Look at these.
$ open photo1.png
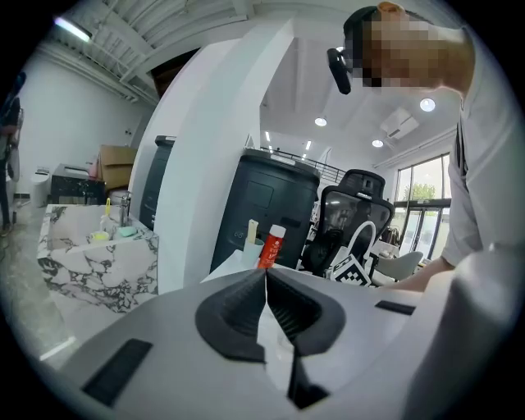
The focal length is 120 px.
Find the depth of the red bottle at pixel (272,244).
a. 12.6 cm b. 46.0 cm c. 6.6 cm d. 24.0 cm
b

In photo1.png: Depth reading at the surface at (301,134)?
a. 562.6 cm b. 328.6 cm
a

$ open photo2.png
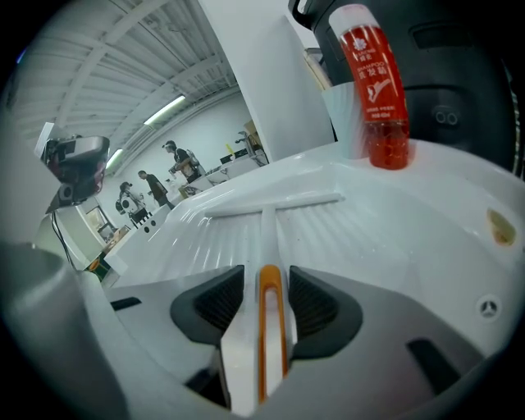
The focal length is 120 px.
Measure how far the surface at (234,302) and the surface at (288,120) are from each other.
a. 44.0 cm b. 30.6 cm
a

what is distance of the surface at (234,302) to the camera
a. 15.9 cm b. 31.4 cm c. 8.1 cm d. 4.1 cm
c

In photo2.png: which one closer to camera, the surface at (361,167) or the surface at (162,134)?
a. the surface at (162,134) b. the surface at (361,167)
b

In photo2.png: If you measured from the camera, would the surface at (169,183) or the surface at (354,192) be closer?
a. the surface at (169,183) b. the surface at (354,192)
b

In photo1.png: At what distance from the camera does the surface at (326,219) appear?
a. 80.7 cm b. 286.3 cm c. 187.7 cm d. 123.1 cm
a

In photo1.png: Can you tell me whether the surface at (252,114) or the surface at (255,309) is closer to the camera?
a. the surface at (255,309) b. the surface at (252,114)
a

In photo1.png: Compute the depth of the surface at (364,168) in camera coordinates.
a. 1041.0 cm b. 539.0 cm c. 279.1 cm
b

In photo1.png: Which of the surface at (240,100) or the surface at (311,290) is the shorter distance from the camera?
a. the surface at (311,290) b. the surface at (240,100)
a

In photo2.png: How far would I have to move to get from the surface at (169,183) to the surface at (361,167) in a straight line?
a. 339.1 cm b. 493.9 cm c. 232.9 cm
b

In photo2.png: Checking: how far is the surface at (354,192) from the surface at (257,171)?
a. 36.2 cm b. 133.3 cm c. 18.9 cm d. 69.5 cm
c

